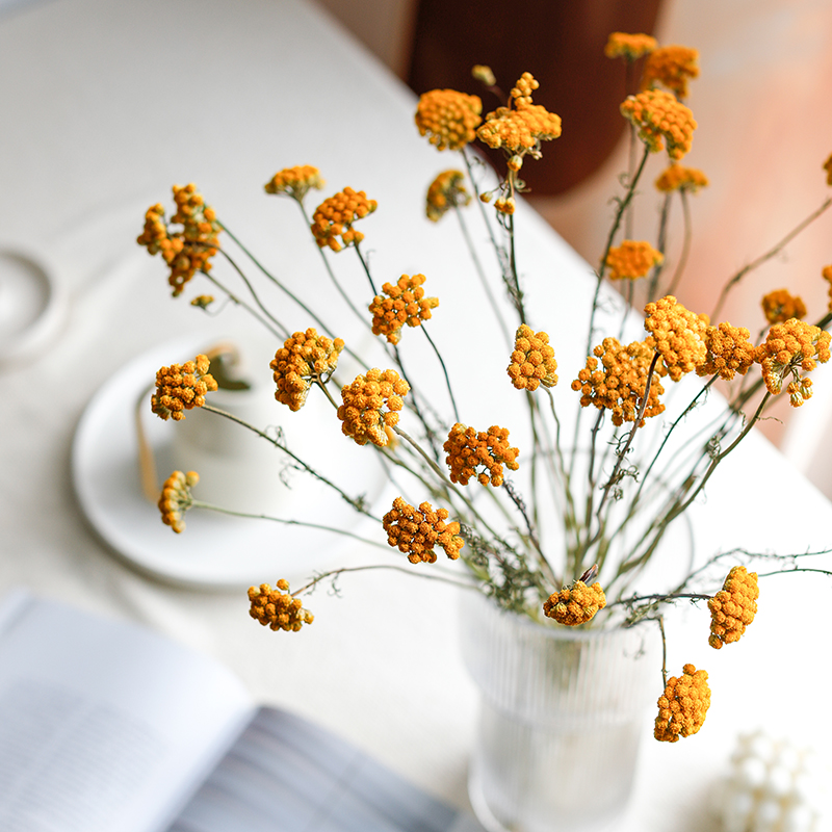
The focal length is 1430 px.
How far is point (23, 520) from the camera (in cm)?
80.0
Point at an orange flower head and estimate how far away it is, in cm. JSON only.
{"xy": [621, 381], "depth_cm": 44.9}
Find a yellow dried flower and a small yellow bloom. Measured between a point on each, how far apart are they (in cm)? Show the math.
Yellow dried flower: pixel (184, 240), depth ≈ 52.5 cm
Small yellow bloom: pixel (733, 606), depth ≈ 44.4 cm
Offset in the image plane ≈ 22.2 cm
Depth offset = 52.5 - 44.4 = 8.1 cm
Total distance = √(offset in the image plane² + depth offset²) = √(22.2² + 8.1²) = 23.6 cm
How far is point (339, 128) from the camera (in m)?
1.071
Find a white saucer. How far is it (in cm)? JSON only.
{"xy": [215, 531], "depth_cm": 79.0}
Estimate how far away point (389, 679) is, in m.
0.744
